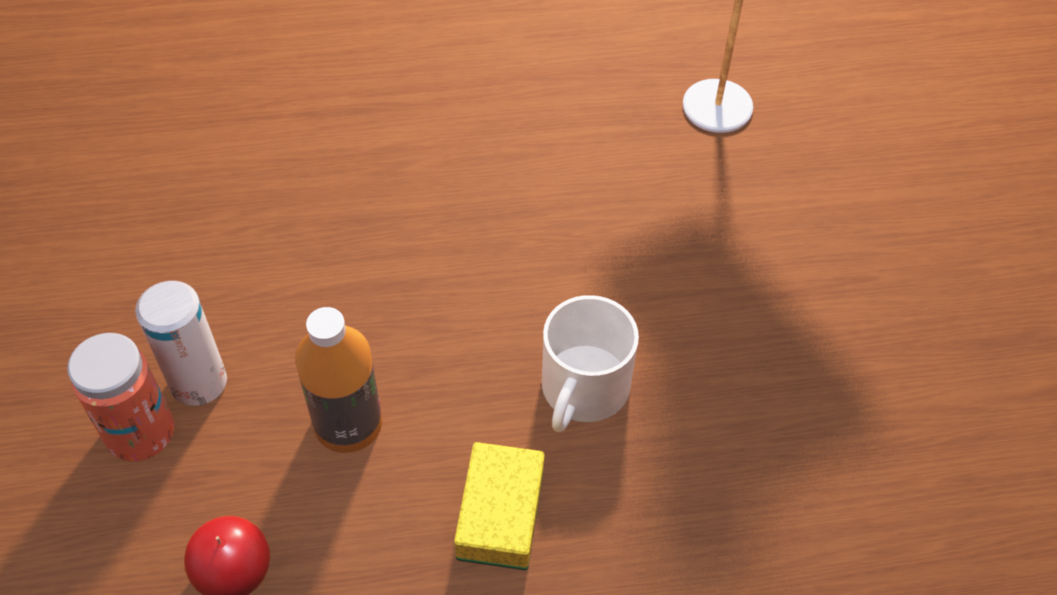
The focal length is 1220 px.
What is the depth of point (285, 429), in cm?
111.9
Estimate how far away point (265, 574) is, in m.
1.014
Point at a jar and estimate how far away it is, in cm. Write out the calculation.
Position in the image: (121, 396)
Opposite edges: (87, 414), (155, 380)
Apparent size = √((155 - 87)² + (414 - 380)²) = 76 px
True size ≈ 6.1 cm
Distance = focal length × true size / apparent size = 1220 × 6.1 / 76 = 97.9 cm
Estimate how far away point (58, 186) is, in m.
1.280
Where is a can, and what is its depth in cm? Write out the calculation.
Position in the image: (182, 342)
Opposite edges: (154, 354), (211, 332)
Apparent size = √((211 - 154)² + (354 - 332)²) = 61 px
True size ≈ 5.1 cm
Distance = focal length × true size / apparent size = 1220 × 5.1 / 61 = 102.0 cm
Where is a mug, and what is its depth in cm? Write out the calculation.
Position in the image: (588, 348)
Opposite edges: (590, 296), (590, 421)
Apparent size = 421 - 296 = 125 px
True size ≈ 11.5 cm
Distance = focal length × true size / apparent size = 1220 × 11.5 / 125 = 112.2 cm
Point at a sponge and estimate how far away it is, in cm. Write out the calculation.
Position in the image: (500, 507)
Opposite edges: (489, 564), (508, 447)
Apparent size = √((508 - 489)² + (564 - 447)²) = 119 px
True size ≈ 10.3 cm
Distance = focal length × true size / apparent size = 1220 × 10.3 / 119 = 105.6 cm
